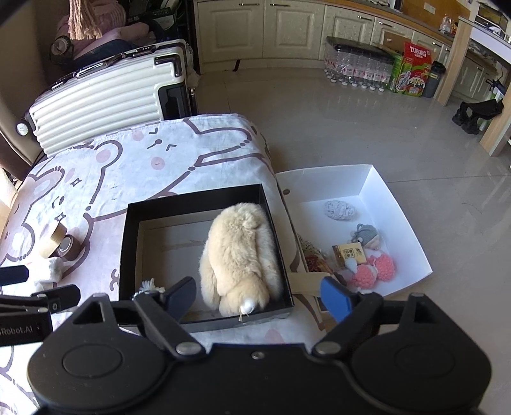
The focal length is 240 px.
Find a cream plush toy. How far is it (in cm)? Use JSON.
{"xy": [241, 255], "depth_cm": 25.8}
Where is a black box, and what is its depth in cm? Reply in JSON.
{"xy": [130, 249], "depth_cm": 28.4}
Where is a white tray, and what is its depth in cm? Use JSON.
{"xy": [392, 226], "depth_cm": 49.0}
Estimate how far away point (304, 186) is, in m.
0.56
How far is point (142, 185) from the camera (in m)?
0.41
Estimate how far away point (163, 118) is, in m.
0.53
